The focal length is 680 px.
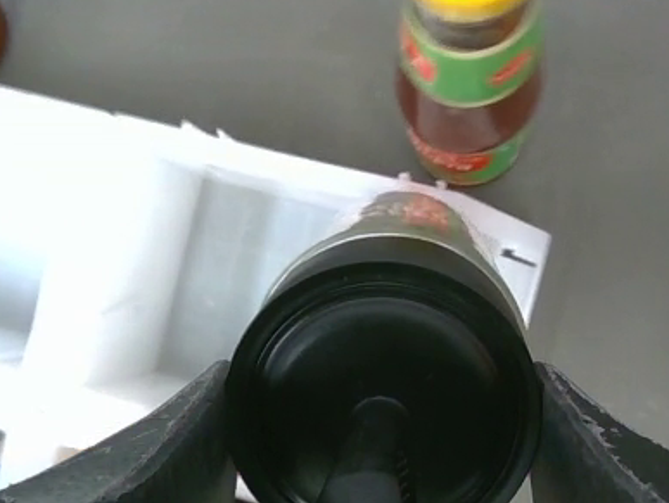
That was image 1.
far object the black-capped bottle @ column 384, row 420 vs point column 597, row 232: point column 597, row 232
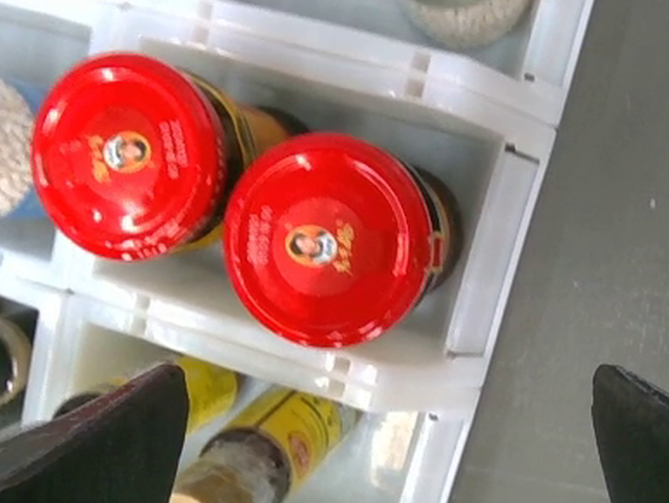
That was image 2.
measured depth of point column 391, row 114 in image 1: 33.7 cm
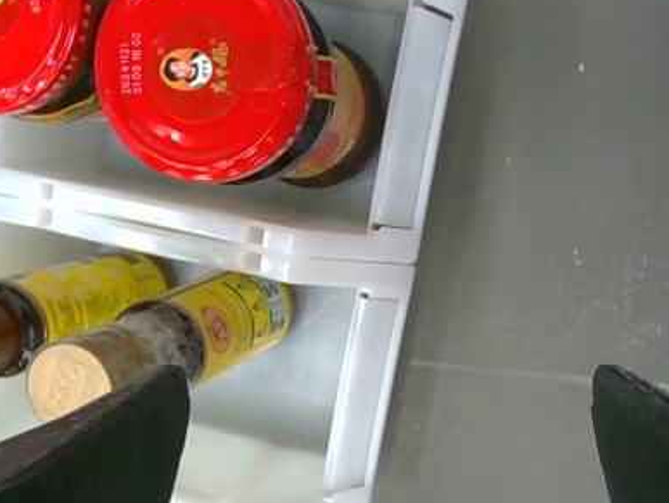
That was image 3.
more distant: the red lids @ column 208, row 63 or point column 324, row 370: point column 324, row 370
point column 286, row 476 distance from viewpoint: 32.0 cm
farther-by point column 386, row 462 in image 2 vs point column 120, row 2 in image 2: 6.2 cm
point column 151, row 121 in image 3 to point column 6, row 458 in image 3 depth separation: 11.0 cm
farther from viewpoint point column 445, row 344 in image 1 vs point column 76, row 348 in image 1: point column 76, row 348 in image 1
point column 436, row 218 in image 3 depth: 32.6 cm
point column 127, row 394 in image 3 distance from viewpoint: 12.4 cm
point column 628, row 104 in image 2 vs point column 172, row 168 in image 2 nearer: point column 172, row 168 in image 2
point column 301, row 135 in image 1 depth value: 34.4 cm
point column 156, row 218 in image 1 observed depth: 30.8 cm
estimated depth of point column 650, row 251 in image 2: 31.0 cm
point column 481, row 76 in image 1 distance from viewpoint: 18.4 cm
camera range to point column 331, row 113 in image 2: 34.1 cm
